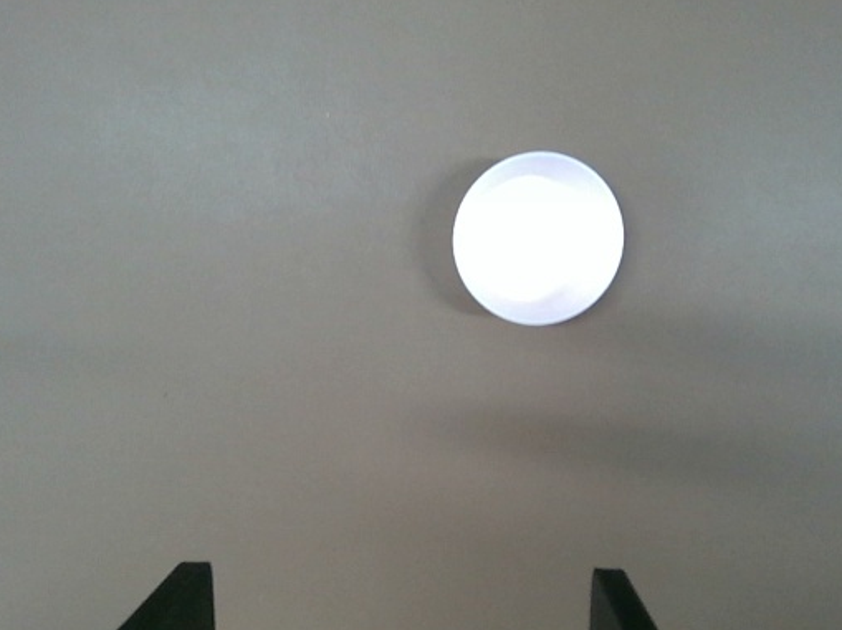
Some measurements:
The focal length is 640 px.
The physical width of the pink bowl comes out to 12.3 cm.
